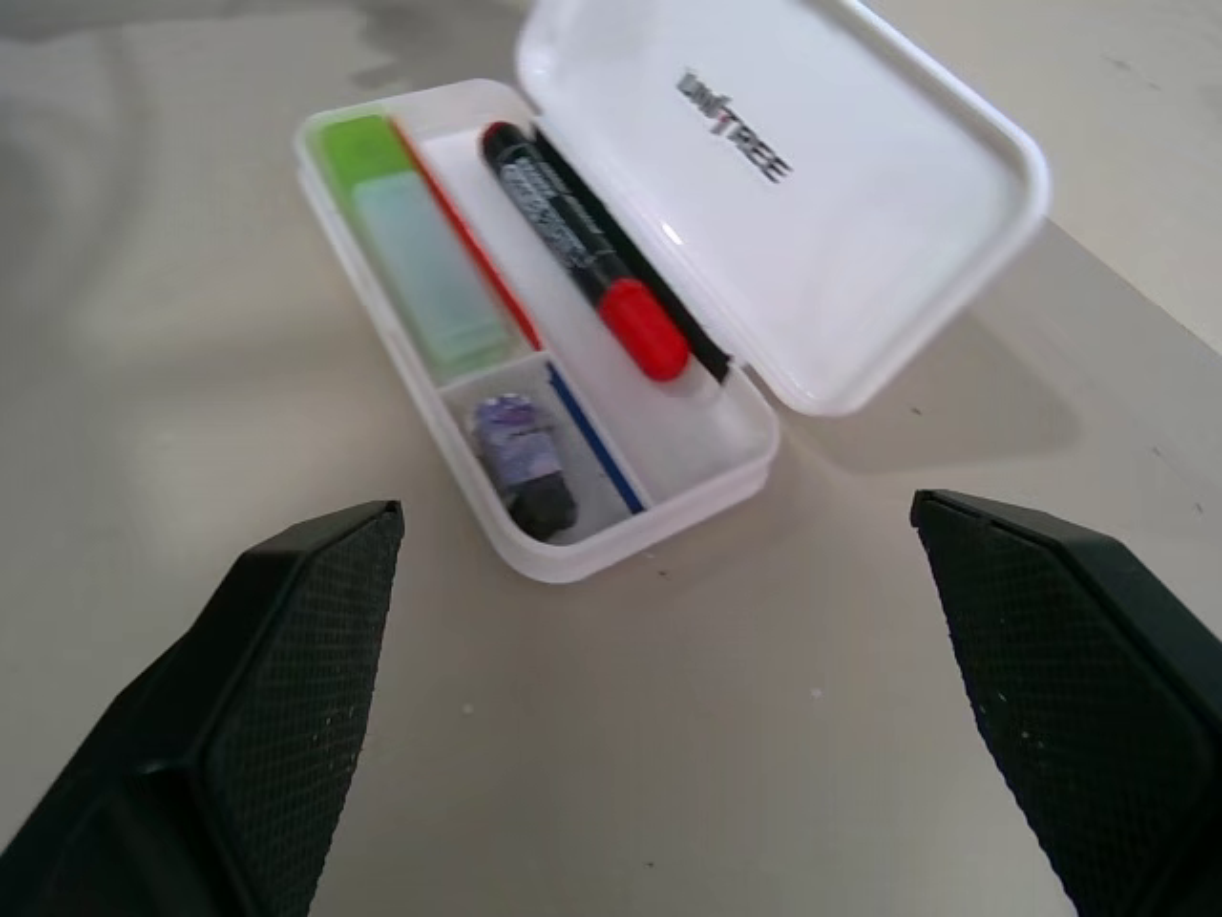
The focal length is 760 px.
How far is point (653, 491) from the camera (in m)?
0.213
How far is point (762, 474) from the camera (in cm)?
21.4
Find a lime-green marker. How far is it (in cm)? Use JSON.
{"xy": [451, 314], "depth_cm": 23.6}
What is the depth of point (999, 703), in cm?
8.2
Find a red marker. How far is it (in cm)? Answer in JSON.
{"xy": [625, 304], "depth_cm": 23.6}
